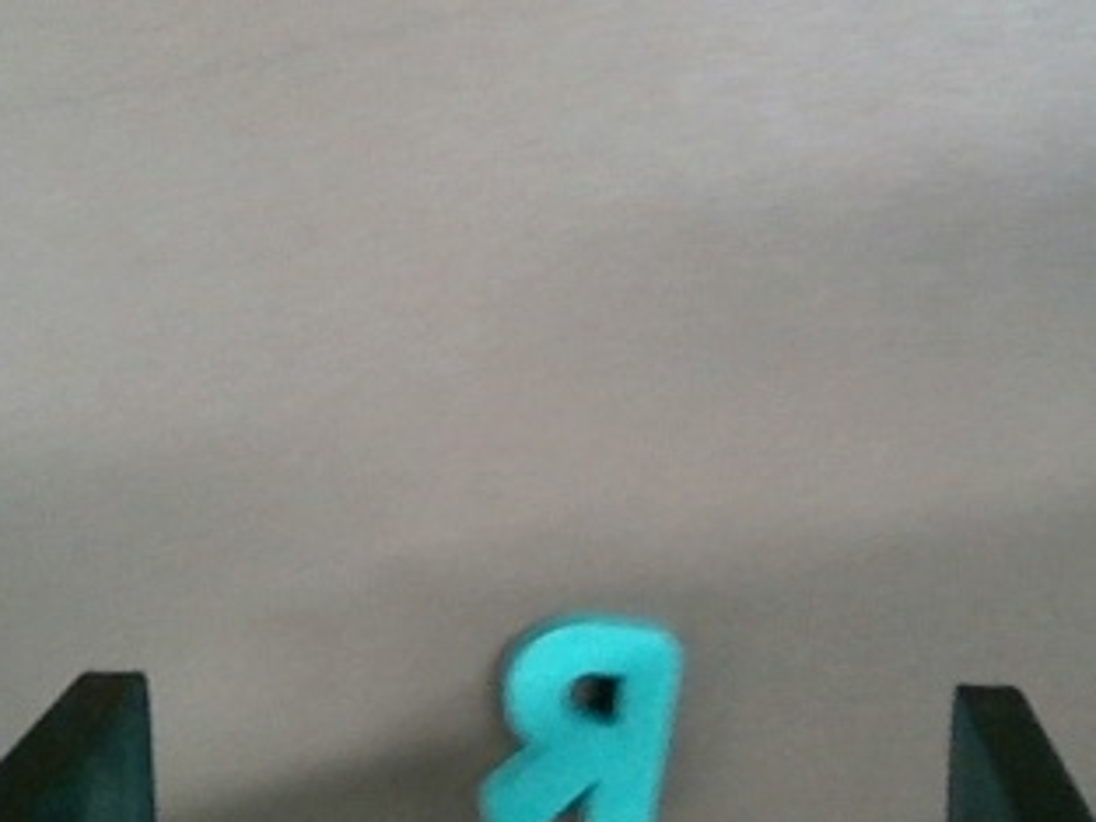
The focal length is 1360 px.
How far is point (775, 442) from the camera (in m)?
0.22
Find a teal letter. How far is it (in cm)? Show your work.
Pixel: (586, 736)
Edges: (566, 814), (605, 618)
Span in the image = sqrt((605 - 566)^2 + (814 - 618)^2) = 200 px
Physical span: about 3.0 cm
Depth = focal length * physical span / span in the image = 1360 * 3.0 / 200 = 20.4 cm
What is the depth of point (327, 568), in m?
0.21
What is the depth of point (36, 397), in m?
0.20
